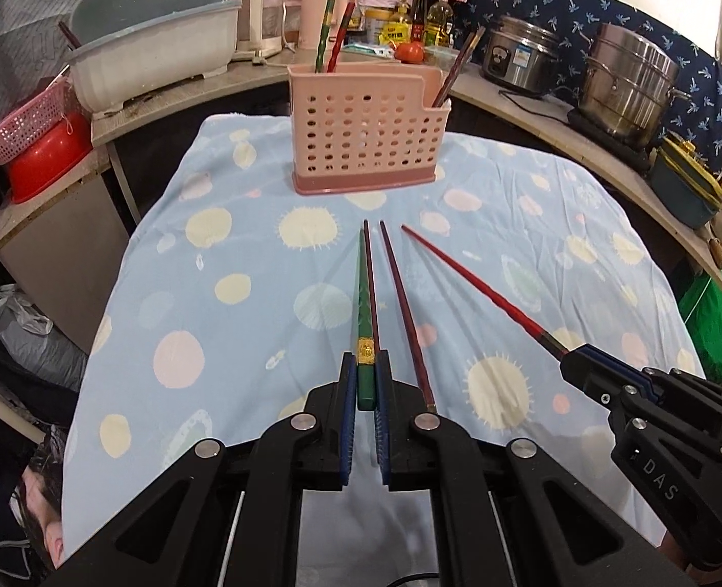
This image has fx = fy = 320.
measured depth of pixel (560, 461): 0.182 m
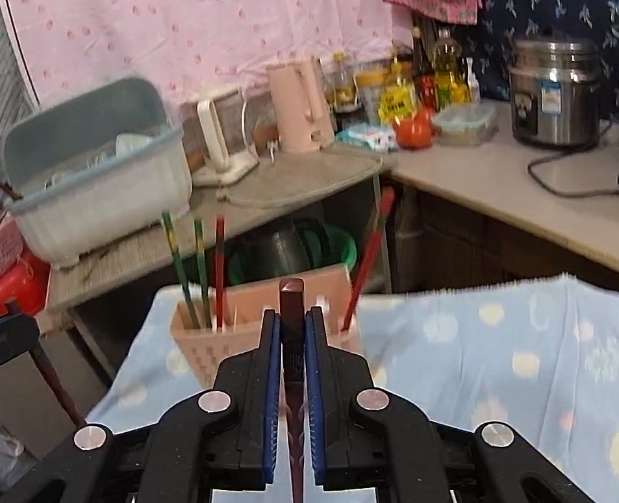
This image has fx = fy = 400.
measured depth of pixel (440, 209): 0.983 m
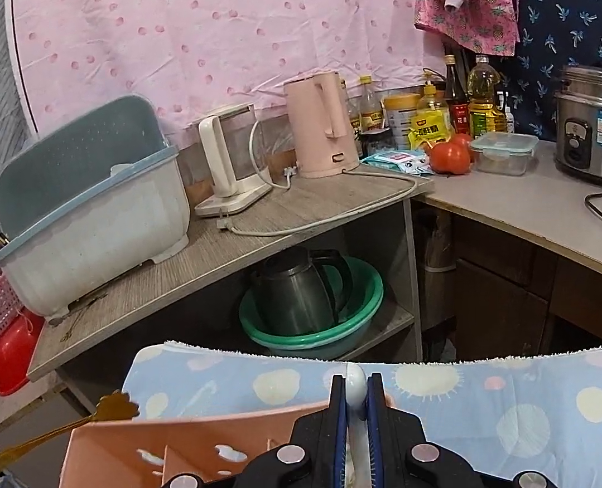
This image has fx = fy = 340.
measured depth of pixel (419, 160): 0.746 m
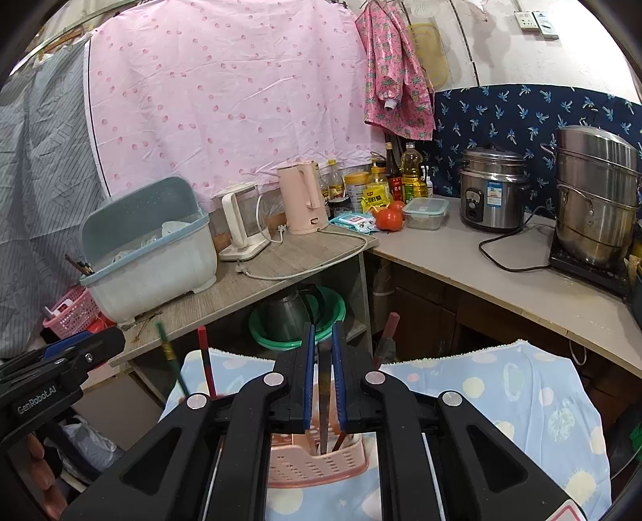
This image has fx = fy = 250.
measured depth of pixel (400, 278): 0.844 m
